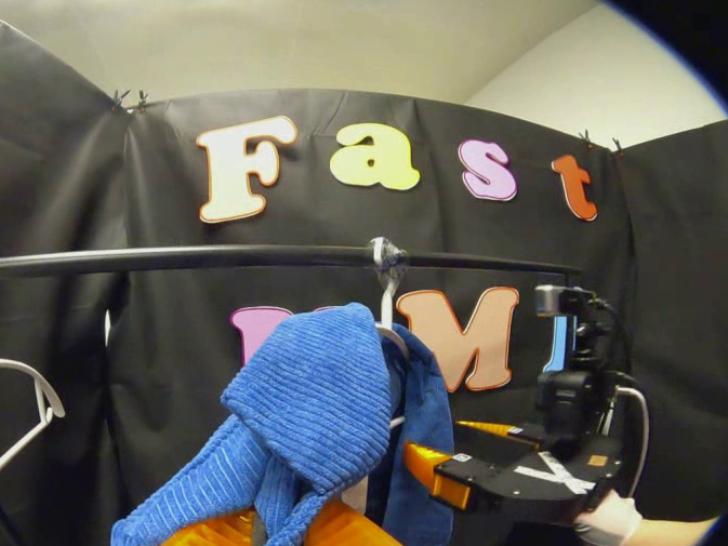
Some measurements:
What distance separates pixel (x=97, y=417) from the camera? A rough figure will do.
I'd estimate 21 inches.
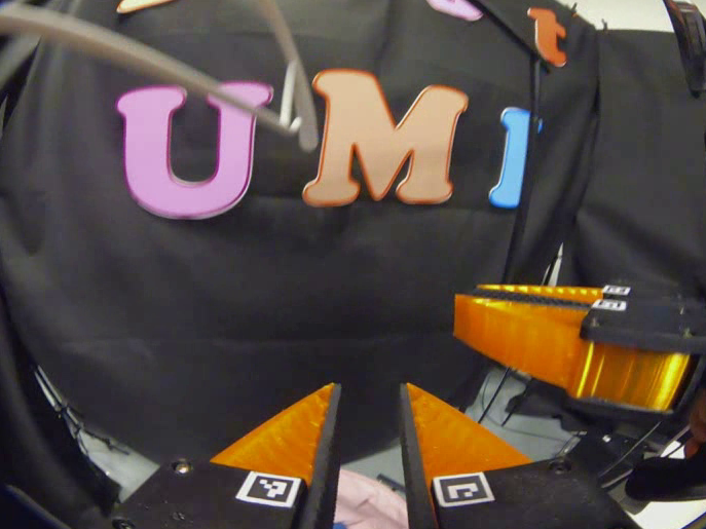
What distance separates pixel (x=255, y=277) from the camera? A rough figure will do.
I'd estimate 24 inches.
